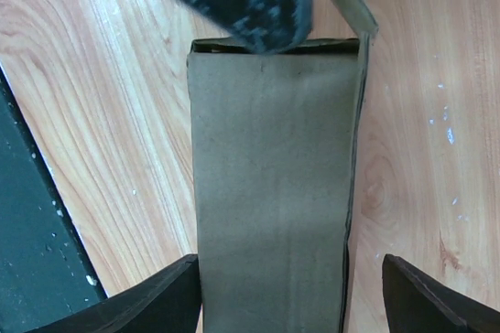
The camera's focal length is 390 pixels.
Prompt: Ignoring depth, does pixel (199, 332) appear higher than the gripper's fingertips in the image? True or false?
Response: false

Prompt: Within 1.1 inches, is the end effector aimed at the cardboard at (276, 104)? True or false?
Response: false

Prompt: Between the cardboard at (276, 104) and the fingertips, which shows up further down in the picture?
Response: the fingertips

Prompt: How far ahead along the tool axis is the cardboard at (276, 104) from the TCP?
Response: approximately 1.1 centimetres

